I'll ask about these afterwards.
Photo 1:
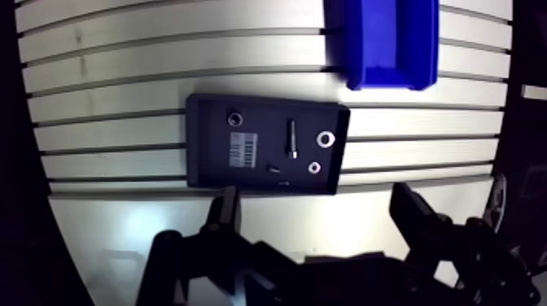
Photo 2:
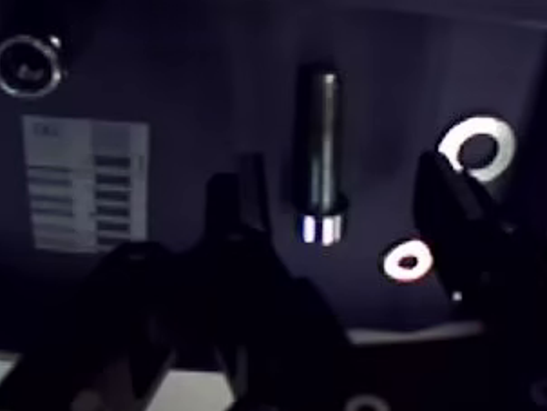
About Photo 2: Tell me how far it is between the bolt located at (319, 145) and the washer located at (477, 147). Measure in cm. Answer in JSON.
{"estimate_cm": 4.9}
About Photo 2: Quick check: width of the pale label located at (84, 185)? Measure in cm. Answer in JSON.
{"estimate_cm": 3.6}
